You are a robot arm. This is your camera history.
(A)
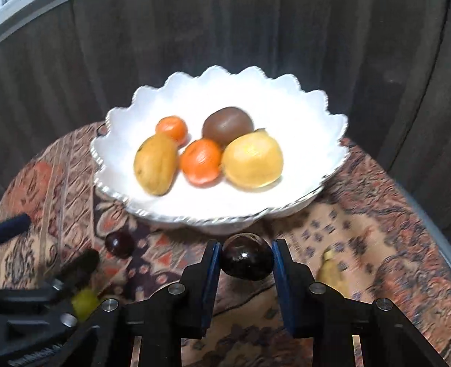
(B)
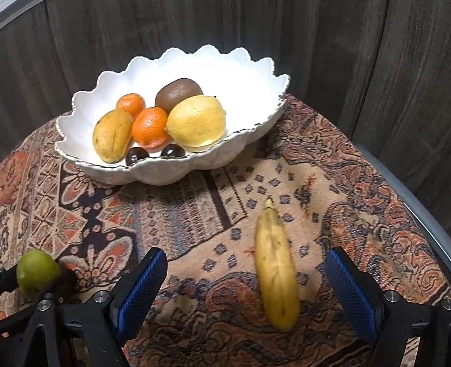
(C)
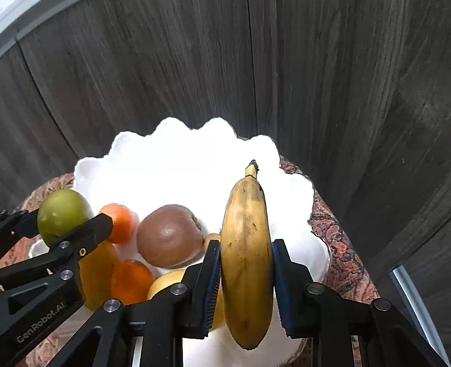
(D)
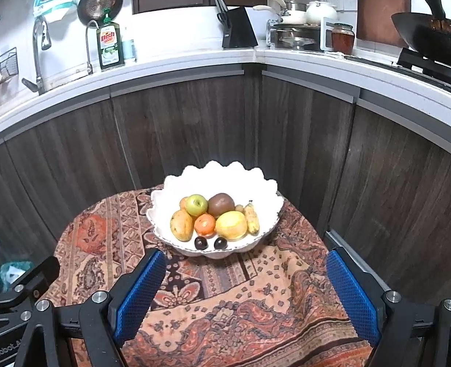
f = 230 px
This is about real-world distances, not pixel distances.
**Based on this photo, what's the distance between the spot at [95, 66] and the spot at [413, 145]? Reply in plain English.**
I'd say 46.1 inches.

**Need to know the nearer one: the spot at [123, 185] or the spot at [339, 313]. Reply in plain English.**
I'd say the spot at [339, 313].

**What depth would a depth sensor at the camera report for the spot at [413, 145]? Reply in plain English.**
Its depth is about 10.0 inches.

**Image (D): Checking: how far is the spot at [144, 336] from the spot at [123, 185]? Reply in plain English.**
approx 19.8 inches

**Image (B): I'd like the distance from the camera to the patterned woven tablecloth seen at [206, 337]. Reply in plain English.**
About 5.1 inches from the camera.

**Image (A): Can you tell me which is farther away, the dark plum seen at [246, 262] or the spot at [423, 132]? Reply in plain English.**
My answer is the spot at [423, 132].

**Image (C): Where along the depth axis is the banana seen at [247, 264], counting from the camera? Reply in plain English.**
Roughly 3.8 inches from the viewpoint.

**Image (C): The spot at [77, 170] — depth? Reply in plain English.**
The camera is 9.1 inches from the spot at [77, 170].

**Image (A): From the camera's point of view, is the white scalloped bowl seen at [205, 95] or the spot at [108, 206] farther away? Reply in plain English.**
The white scalloped bowl seen at [205, 95] is deeper.

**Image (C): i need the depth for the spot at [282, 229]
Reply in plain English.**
Estimated at 7.0 inches.

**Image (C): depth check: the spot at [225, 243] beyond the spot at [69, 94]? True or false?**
false

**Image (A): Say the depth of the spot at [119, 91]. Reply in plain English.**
That's 16.9 inches.

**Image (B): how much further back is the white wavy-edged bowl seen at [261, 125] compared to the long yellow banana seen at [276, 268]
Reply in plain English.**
2.0 inches farther.

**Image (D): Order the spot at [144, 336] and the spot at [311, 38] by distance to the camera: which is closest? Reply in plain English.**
The spot at [144, 336] is closer.

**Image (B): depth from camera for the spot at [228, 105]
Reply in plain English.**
11.5 inches from the camera.

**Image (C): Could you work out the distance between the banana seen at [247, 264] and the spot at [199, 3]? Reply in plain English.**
About 14.5 inches.

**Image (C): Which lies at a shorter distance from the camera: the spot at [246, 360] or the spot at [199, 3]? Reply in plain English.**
The spot at [246, 360] is closest.

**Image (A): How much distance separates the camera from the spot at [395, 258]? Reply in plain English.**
The camera is 5.6 inches from the spot at [395, 258].

